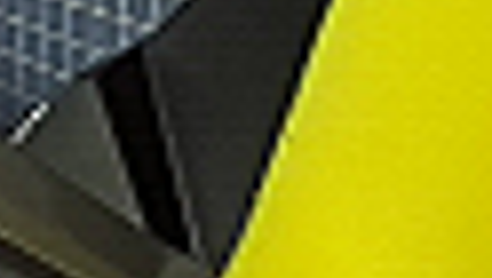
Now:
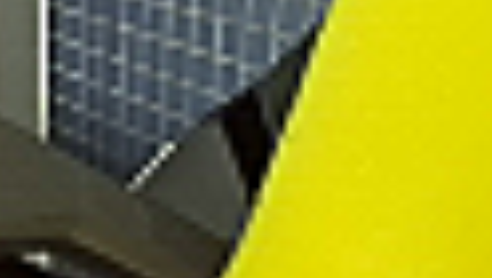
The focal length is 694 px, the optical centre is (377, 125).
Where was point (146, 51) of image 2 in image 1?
[48, 12]
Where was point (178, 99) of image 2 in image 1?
[81, 65]
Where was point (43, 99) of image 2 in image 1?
out of view
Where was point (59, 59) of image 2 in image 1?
out of view
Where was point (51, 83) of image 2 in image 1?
out of view
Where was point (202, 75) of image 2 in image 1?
[106, 40]
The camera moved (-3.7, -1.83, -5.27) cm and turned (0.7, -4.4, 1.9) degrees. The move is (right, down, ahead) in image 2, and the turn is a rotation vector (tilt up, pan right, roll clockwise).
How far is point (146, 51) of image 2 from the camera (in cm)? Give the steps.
Match in image 1: (48, 12)
Lens distortion: small
With the camera's turn undone = (48, 12) rotated by (-0.7, 4.4, -1.9) degrees = (108, 34)
Disparity in x = 108 - 146 = -38 px
Pixels from centre = 108 - 377 = -269 px
Depth = (focal length × move right - pixels from centre × move ahead) / disparity = (694 × (-3.7) - (-269) × (-5.27)) / (-38) = (-2567.8 - 1417.63) / (-38) = -3985.43 / (-38) = 104.9 cm
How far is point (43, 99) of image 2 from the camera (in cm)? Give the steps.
Match in image 1: out of view, so can't triangulate
Depth by eye ≈ 123.2 cm
